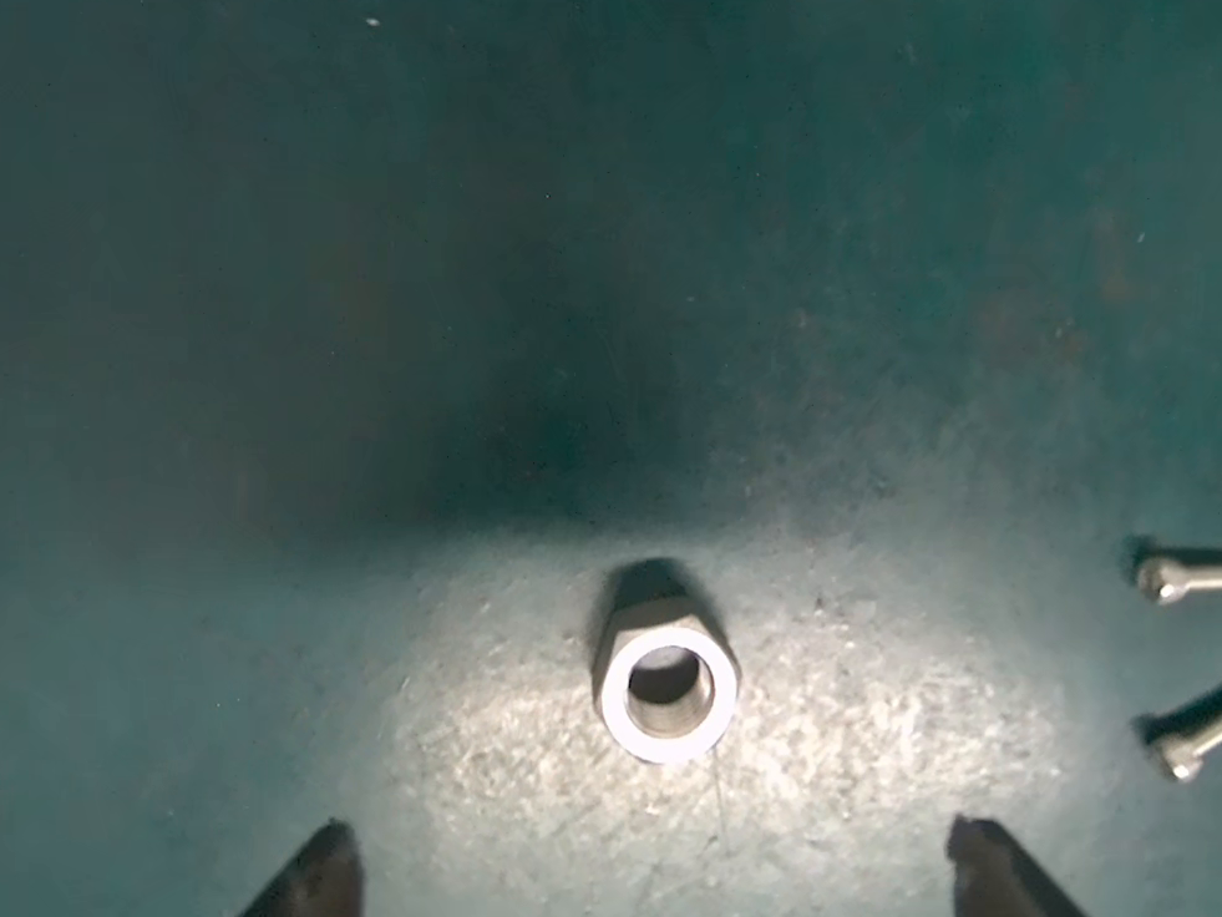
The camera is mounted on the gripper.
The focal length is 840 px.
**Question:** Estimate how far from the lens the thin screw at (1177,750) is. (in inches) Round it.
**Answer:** about 7 in

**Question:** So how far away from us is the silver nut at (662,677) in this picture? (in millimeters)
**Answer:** about 154 mm

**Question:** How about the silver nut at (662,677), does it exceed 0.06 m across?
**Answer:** no

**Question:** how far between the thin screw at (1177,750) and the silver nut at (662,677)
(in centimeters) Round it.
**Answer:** about 10 cm

